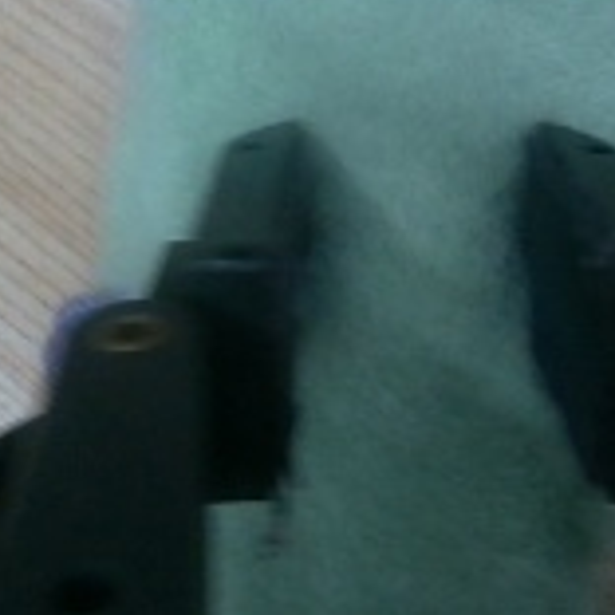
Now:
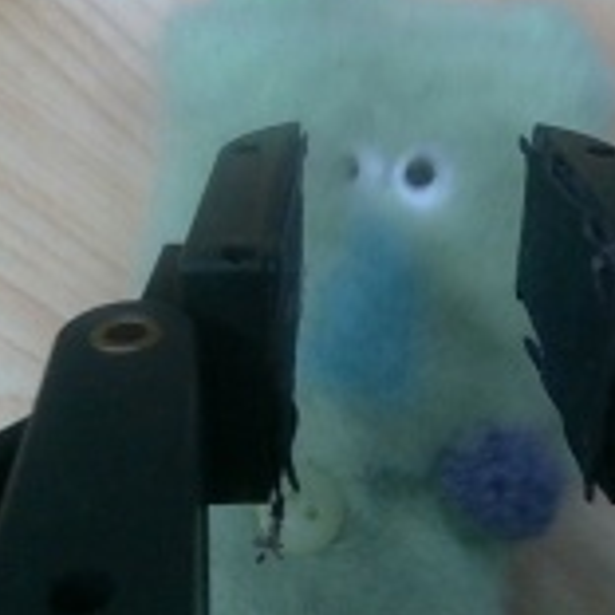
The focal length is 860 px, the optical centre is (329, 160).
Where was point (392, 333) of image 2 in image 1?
moved
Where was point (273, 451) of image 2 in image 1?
on the gripper
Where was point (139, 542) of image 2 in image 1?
on the gripper
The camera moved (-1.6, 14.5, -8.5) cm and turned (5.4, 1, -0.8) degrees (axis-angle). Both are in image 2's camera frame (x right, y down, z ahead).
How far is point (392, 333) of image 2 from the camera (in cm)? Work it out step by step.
Same point in image 1: it moved, so can't triangulate
Depth by eye ≈ 10.1 cm
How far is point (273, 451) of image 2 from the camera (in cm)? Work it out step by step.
Same point in image 1: it moves with the camera, so can't triangulate
Depth by eye ≈ 7.0 cm
